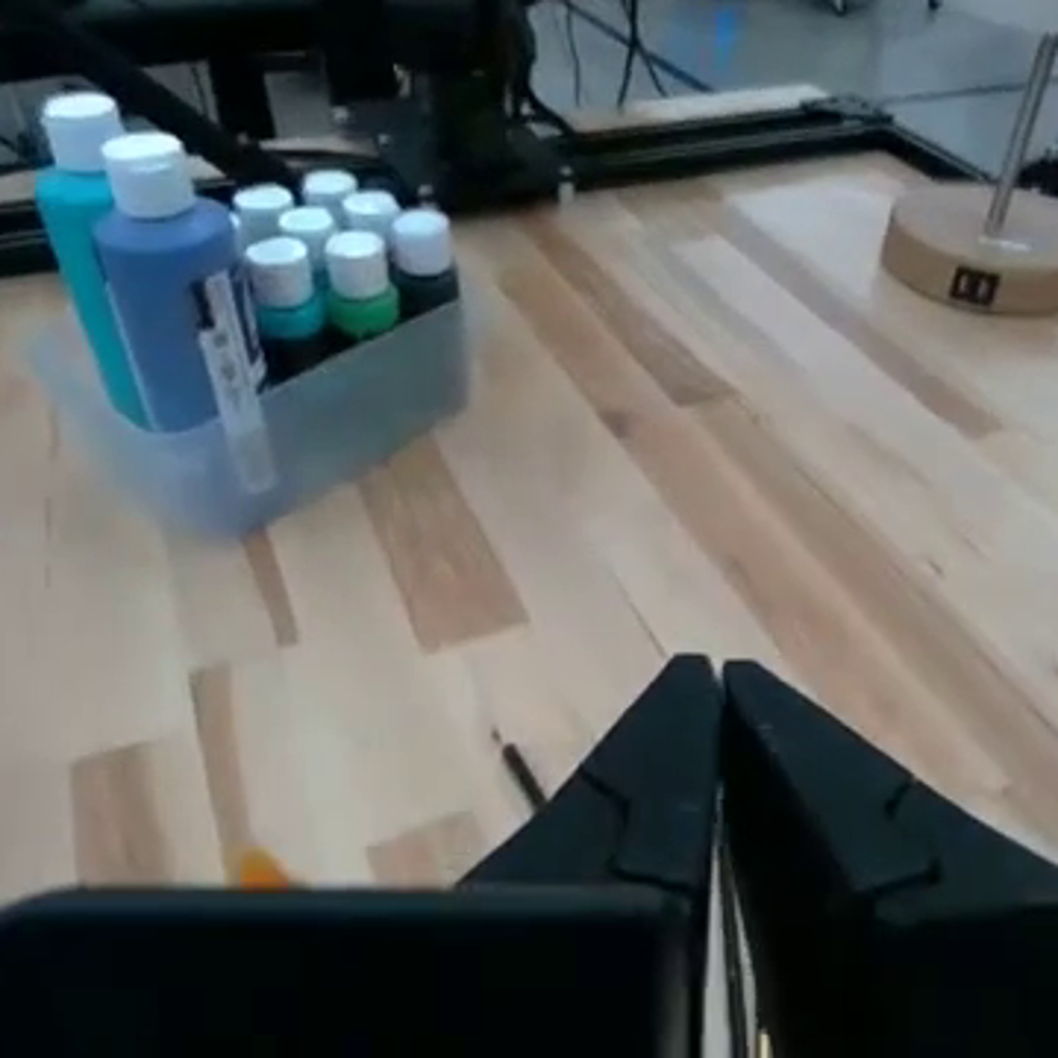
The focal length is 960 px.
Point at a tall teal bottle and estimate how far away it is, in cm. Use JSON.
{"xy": [77, 116], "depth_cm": 36.5}
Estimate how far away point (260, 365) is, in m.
0.41
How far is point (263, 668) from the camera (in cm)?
37.9
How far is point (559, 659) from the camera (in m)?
0.39
